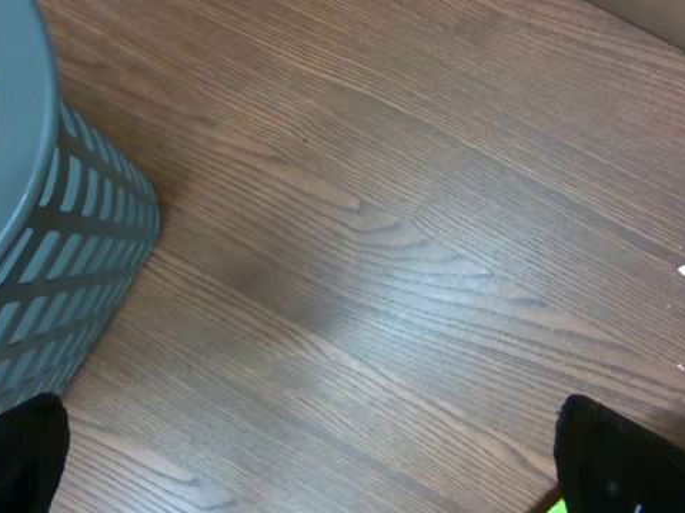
**Say the depth of point (70,268). Reply in plain English.**
It's 22.8 centimeters away.

**Looking at this photo, is point (64,173) or point (331,403) farther from where the picture was taken? Reply in plain English.**
That would be point (331,403).

**So how far is point (425,307) from point (615,157)? Reply in plain English.**
Roughly 21.4 centimeters in a straight line.

**How far off is point (537,121) from whoever took this picture? Reply in plain English.**
Roughly 42.4 centimeters from the viewpoint.

**What's the camera's distance to point (615,157)? Reply in plain English.**
The depth is 42.7 centimeters.

**Find the distance between point (425,307) and the camera. Reply in plain English.**
Somewhere near 41.3 centimeters.

**Can you tell how far point (523,215) is from the camera? Reply in plain English.**
I'd estimate 42.1 centimeters.

**Taking depth into account, what's the distance between point (537,121) and point (331,403)? Reply in plain English.**
Just about 30.9 centimeters.

